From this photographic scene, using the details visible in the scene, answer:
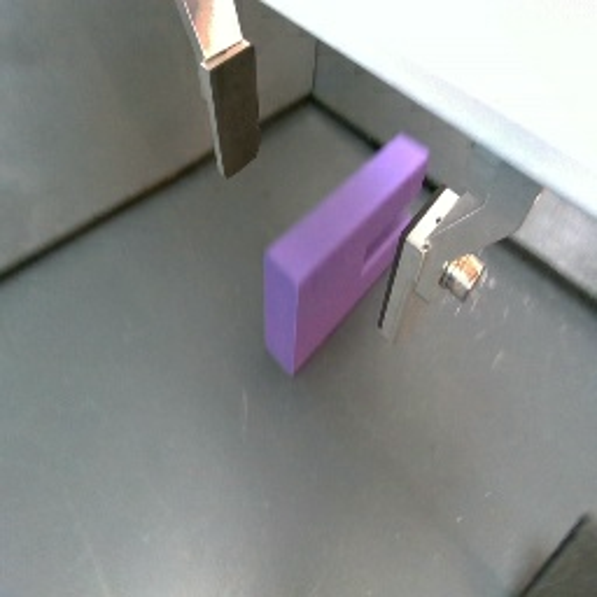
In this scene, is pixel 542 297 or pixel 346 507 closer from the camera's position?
pixel 346 507

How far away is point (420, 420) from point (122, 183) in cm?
20.4

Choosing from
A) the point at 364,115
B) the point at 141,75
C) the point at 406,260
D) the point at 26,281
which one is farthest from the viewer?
the point at 364,115

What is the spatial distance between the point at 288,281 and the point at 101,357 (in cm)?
10.5

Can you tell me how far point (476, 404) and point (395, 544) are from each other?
0.07 meters

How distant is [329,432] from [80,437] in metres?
0.11

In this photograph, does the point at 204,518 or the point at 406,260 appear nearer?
the point at 406,260

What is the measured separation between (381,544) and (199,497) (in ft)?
0.25

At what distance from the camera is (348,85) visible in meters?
0.29

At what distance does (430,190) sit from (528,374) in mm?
116

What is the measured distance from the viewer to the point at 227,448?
0.530 feet

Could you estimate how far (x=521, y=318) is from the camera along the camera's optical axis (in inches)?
8.08

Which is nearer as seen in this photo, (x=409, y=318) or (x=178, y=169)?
(x=409, y=318)

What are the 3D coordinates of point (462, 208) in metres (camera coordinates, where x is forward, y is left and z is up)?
(0.101, -0.048, 0.019)

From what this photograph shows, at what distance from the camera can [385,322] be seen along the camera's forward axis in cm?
13.7

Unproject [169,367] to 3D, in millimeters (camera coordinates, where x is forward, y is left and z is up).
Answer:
(181, 61, -26)

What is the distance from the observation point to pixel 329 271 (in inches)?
6.22

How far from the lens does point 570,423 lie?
0.570 feet

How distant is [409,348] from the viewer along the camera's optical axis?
0.19 m

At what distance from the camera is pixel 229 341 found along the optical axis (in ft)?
0.62

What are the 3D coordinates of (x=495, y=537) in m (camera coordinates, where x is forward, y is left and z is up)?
(0.147, -0.083, -0.073)

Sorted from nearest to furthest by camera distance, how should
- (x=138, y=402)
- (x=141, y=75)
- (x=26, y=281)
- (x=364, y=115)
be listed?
(x=138, y=402)
(x=26, y=281)
(x=141, y=75)
(x=364, y=115)

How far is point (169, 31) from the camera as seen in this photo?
0.24 m
